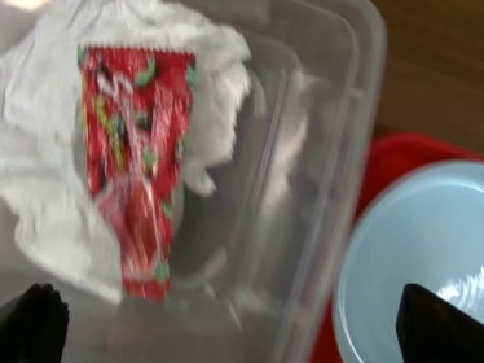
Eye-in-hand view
From the fingertips, the distance to the pale blue plate seen at (460, 234) comes to 25.6 cm.
